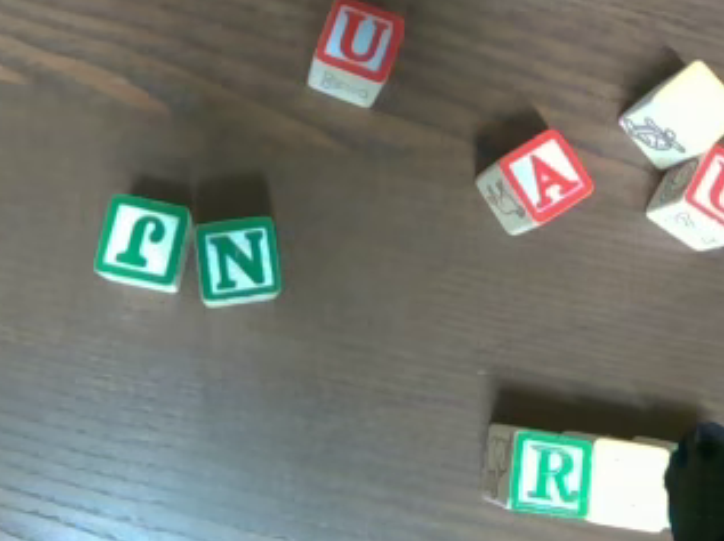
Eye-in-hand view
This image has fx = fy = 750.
If the box drawn around the green-edged cube located at [540, 464] is expanded until it covers the green-faced cube located at [145, 229] too, which vertical edge of the box stays where it was, the right or left one?
right

If the green-faced cube located at [145, 229] were turned to face away from the green-edged cube located at [540, 464], which way would it face in the image, left or right?
left

Which of the green-edged cube located at [540, 464] or the green-faced cube located at [145, 229] survives longer if the picture is cropped downward from its top?
the green-edged cube

